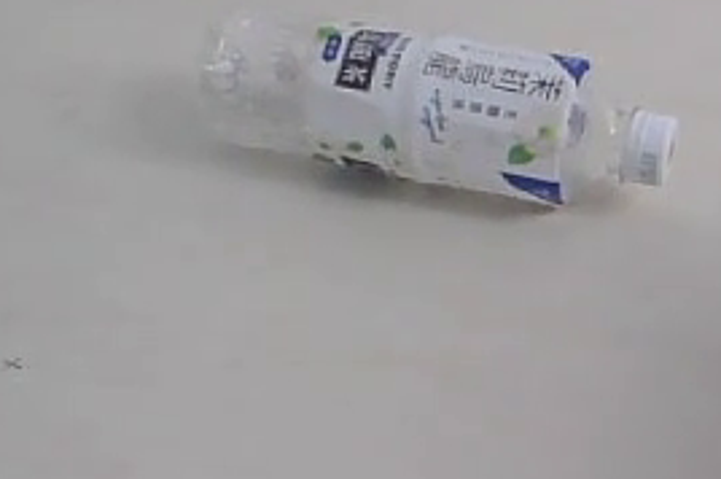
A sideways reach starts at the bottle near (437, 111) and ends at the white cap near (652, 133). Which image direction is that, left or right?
right
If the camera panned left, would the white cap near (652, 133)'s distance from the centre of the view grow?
yes
